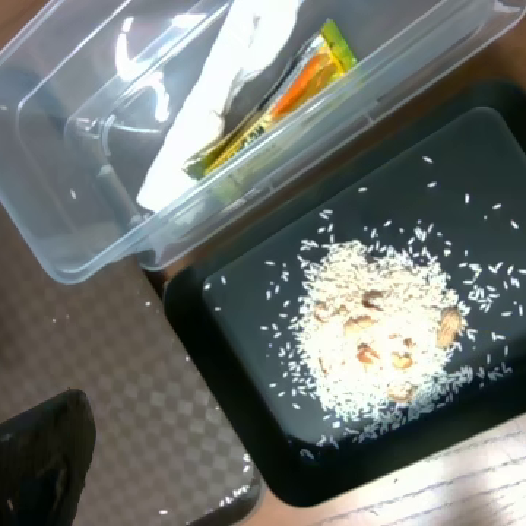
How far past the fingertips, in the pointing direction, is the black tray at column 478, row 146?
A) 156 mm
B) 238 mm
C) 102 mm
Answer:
B
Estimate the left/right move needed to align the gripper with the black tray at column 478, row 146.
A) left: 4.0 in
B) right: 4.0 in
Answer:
B
